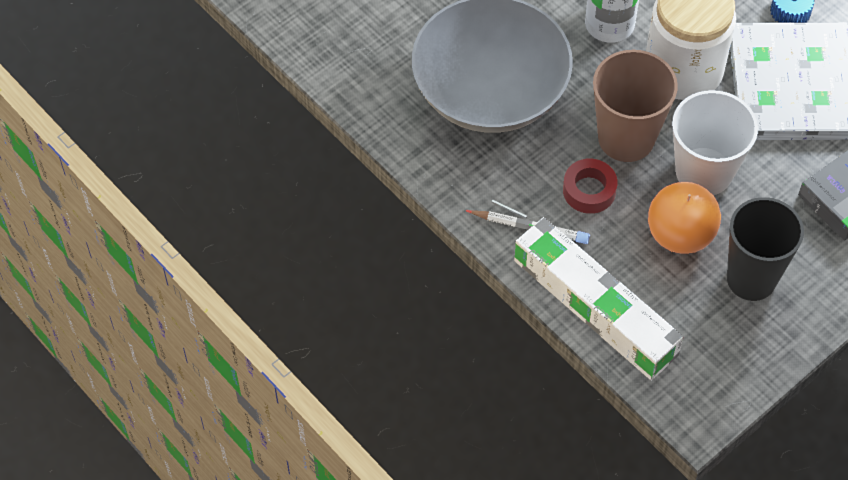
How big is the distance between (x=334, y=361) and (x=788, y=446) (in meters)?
0.60

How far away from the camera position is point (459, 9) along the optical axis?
6.475ft

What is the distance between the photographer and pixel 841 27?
6.565ft

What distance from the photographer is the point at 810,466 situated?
7.937ft

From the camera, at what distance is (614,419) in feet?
8.05

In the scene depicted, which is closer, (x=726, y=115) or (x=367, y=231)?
(x=726, y=115)

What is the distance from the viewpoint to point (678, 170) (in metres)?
1.91

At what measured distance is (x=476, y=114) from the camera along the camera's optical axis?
1963 millimetres

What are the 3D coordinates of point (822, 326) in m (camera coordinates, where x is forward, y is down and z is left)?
(1.841, 0.085, -0.390)

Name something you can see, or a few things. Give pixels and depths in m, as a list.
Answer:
- cup (712, 137): 1.927 m

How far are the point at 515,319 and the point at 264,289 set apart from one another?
0.34 meters

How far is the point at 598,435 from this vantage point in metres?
2.44

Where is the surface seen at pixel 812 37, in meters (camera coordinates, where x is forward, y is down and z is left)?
(1.995, -0.215, -0.412)

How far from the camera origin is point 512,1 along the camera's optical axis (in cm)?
197.1

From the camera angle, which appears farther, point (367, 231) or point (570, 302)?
point (367, 231)

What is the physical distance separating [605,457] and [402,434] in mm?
264

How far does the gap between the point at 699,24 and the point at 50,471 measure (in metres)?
1.06

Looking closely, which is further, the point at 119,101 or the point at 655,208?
the point at 119,101
